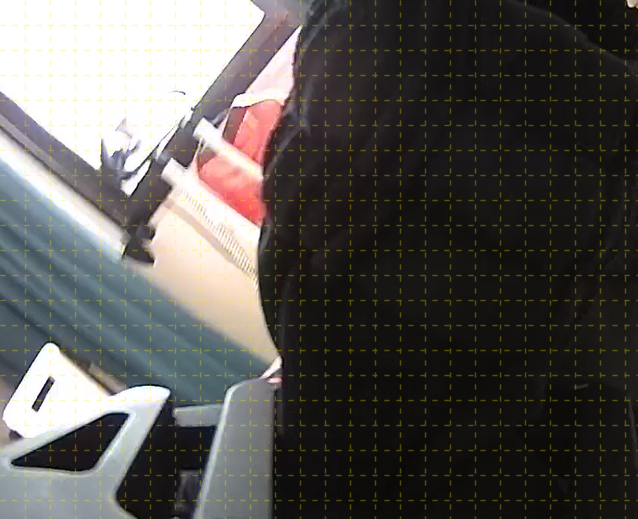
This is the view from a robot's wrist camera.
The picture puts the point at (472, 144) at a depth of 7 centimeters.
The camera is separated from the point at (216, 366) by 215 centimeters.
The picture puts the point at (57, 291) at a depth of 210 centimeters.
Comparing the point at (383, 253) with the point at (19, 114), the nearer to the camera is the point at (383, 253).
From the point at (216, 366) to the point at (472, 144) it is 214 centimeters.
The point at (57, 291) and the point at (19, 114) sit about 62 centimeters from each other.
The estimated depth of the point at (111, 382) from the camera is 222 centimeters.
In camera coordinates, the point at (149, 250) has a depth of 210 centimeters.
